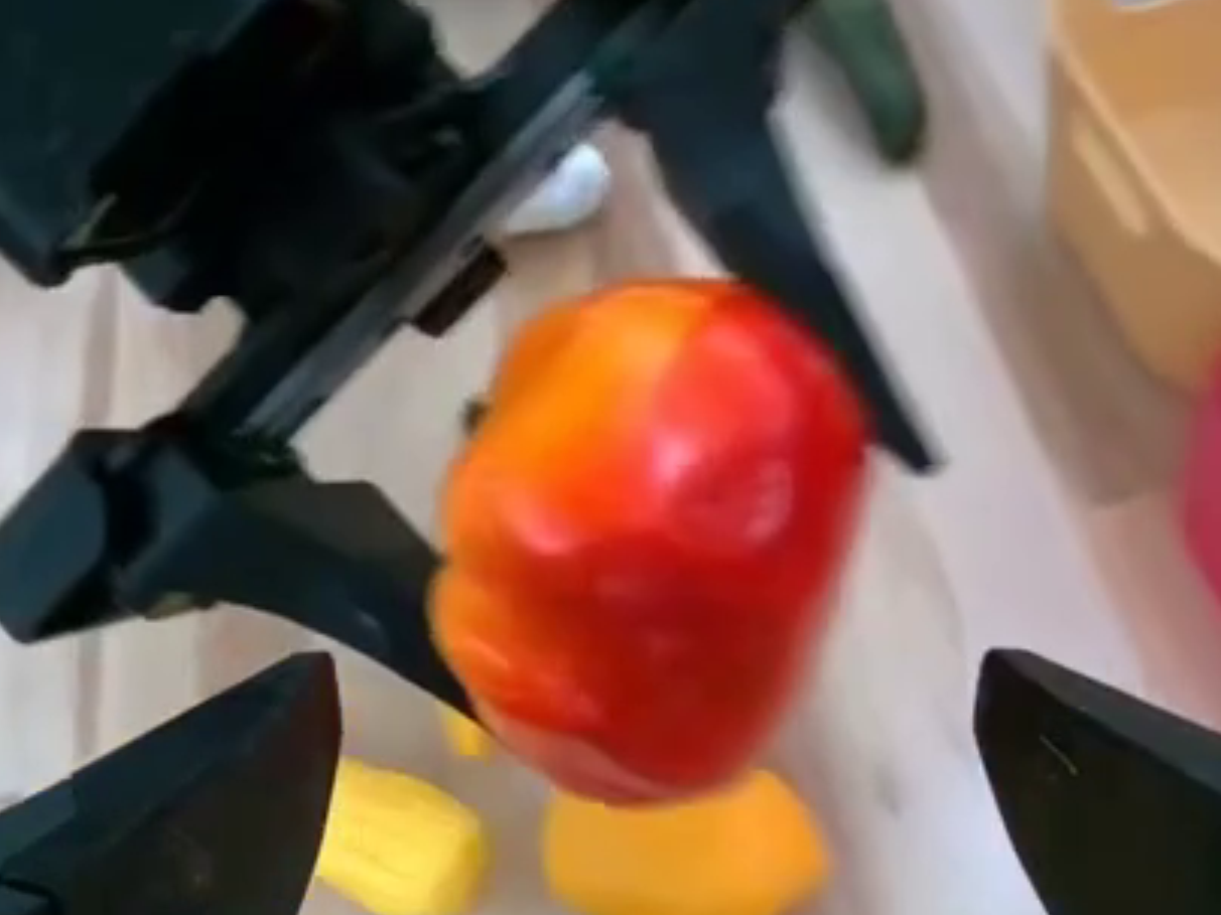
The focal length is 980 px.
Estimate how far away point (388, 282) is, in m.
0.165
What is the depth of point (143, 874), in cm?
6.7
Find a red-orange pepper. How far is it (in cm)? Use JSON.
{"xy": [654, 493], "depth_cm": 12.0}
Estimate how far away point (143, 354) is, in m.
0.444
